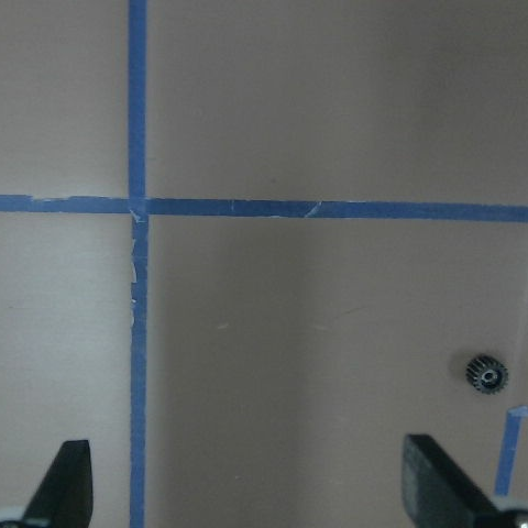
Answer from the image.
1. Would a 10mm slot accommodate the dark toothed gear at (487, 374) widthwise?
no
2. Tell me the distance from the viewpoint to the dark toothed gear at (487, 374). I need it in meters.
0.318
